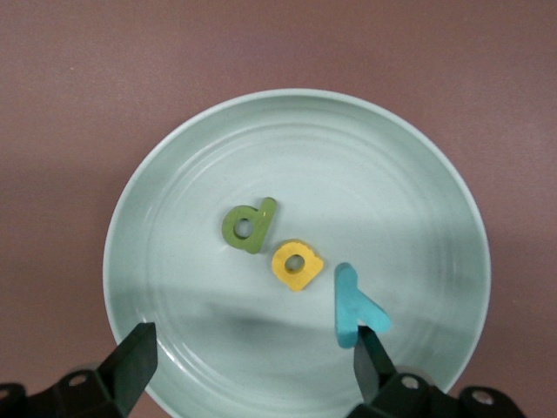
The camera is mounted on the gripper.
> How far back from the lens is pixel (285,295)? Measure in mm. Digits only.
197
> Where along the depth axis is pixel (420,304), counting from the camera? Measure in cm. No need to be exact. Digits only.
19
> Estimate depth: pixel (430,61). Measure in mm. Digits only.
179
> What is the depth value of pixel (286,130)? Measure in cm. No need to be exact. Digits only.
18
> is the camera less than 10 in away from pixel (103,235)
yes
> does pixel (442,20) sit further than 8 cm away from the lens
yes
